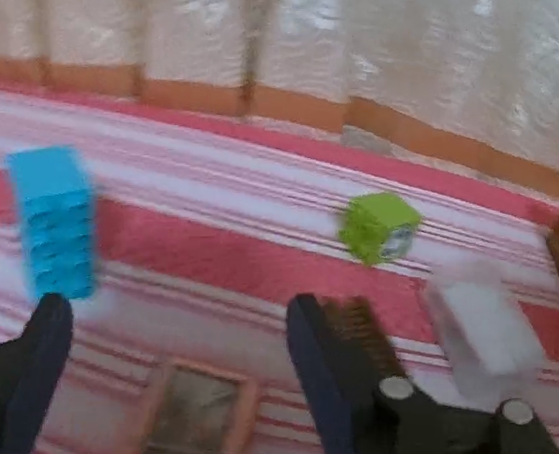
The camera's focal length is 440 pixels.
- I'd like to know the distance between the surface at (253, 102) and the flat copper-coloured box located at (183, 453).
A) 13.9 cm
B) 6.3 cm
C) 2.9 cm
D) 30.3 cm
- D
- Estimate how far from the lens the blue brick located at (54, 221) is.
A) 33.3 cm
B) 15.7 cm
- B
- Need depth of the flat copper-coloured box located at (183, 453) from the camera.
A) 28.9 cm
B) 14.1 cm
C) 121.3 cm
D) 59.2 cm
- B
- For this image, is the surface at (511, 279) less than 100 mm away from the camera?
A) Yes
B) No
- B
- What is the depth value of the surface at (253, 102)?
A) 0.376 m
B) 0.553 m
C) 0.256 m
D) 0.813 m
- A
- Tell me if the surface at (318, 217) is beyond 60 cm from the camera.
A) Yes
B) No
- B
